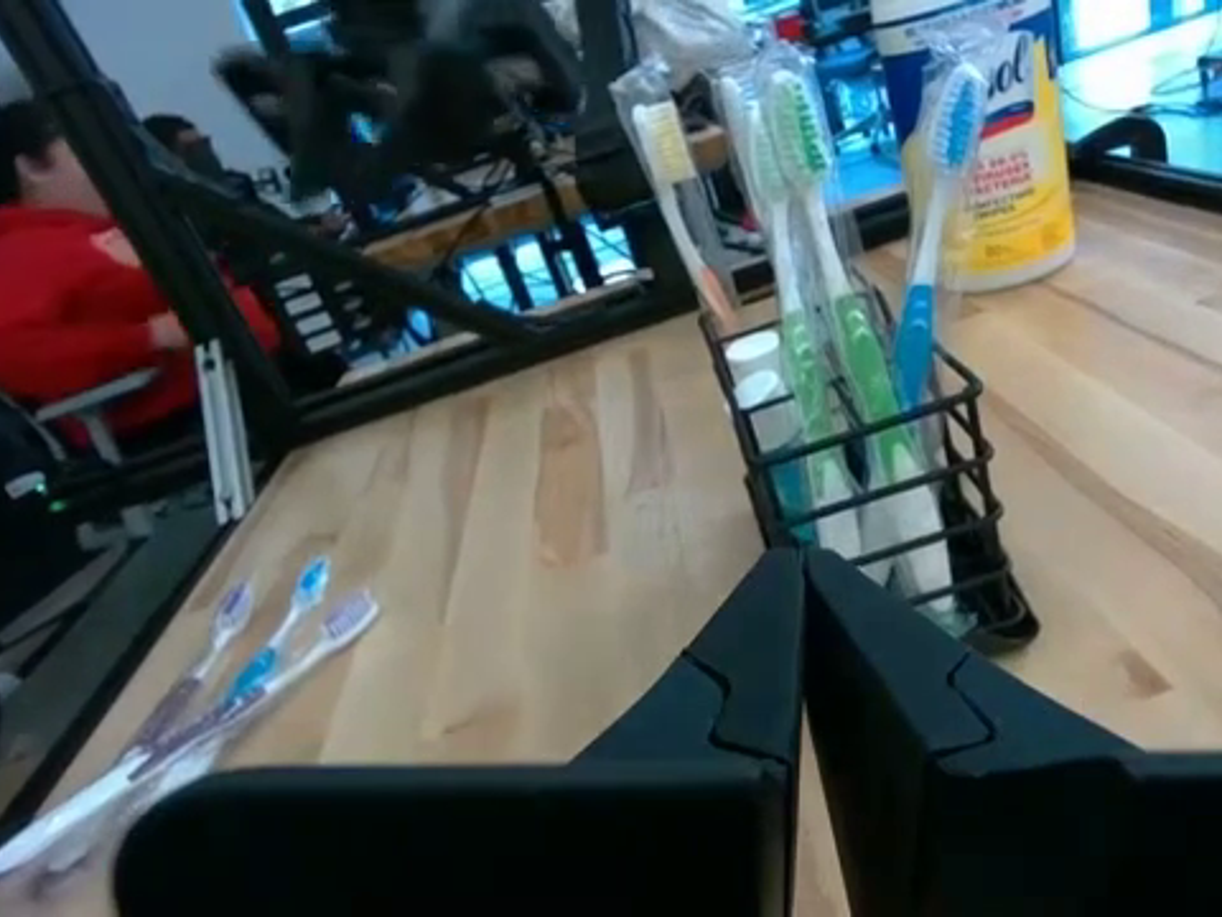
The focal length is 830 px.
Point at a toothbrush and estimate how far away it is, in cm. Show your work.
Location: (955, 123)
Edges: (899, 389), (968, 65)
Apparent size = sqrt((968 - 899)**2 + (389 - 65)**2) = 331 px
Physical size ~ 9.6 cm
Depth = focal length * physical size / apparent size = 830 * 9.6 / 331 = 24.1 cm
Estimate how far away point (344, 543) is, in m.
0.52
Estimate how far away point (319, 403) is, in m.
0.73
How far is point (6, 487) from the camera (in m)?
0.69
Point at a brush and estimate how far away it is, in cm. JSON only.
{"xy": [232, 620], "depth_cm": 46.6}
